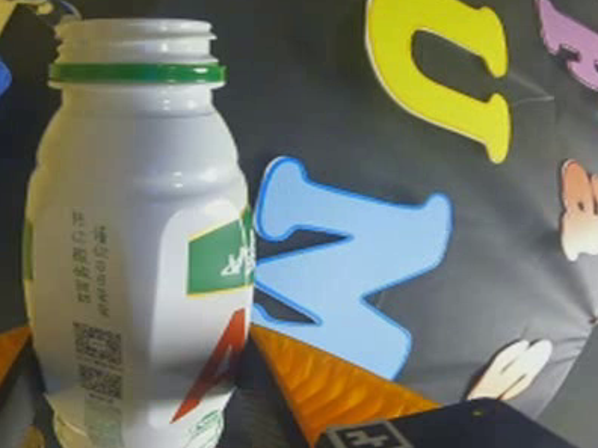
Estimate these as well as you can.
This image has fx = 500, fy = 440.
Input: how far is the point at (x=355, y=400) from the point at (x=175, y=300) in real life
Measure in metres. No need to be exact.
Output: About 0.05 metres
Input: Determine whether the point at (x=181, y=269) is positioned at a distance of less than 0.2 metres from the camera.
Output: Yes
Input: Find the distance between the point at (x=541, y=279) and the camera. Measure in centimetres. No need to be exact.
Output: About 74 centimetres
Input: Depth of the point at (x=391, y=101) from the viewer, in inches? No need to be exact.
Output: About 24 inches
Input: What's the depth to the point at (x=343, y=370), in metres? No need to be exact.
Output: About 0.12 metres
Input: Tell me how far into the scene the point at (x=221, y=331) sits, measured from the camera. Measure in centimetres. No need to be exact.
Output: About 11 centimetres
